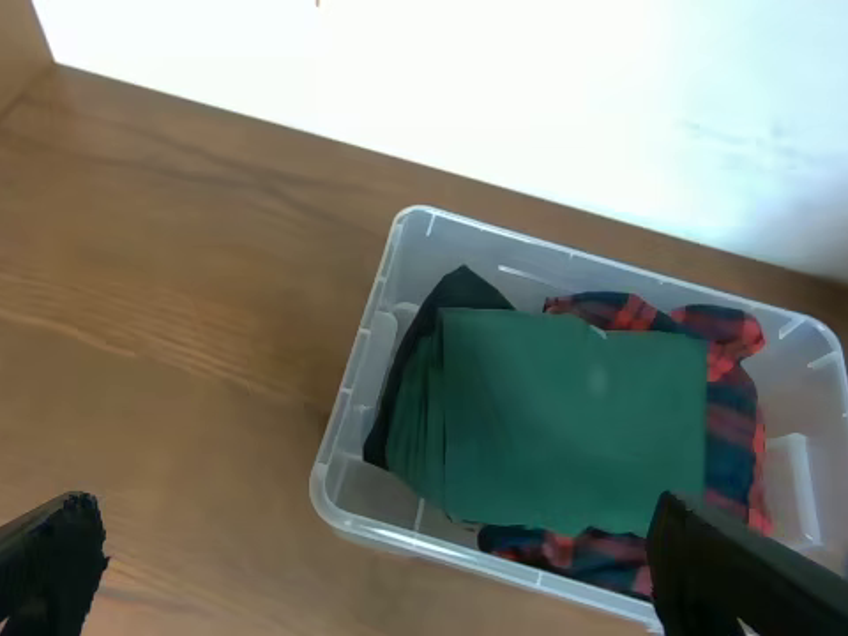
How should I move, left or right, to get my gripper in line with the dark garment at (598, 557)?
I'm going with right.
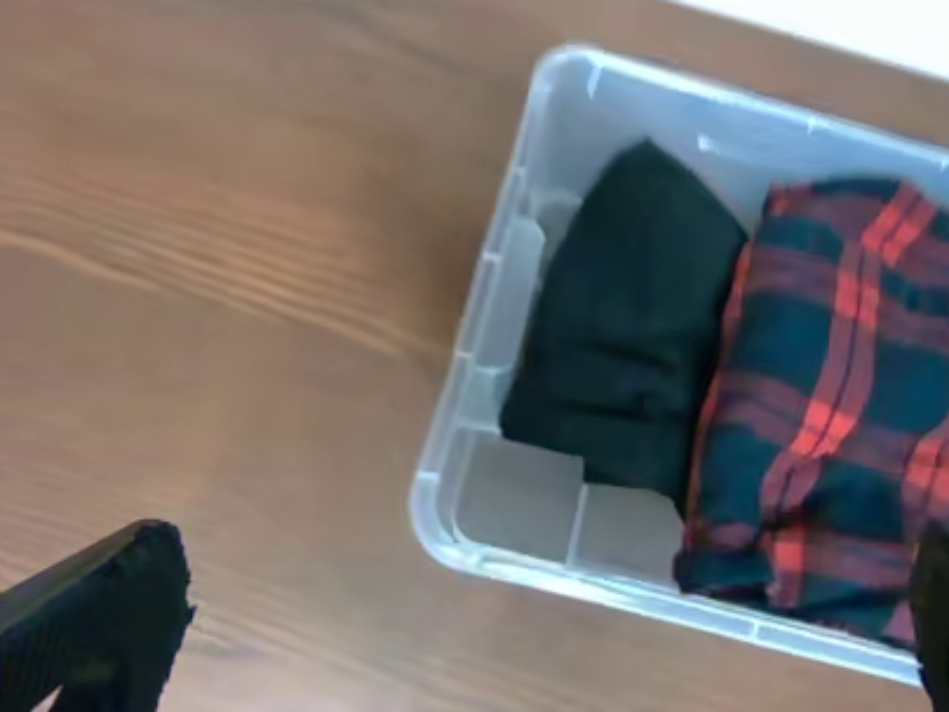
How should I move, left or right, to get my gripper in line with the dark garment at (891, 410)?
I'm going with right.
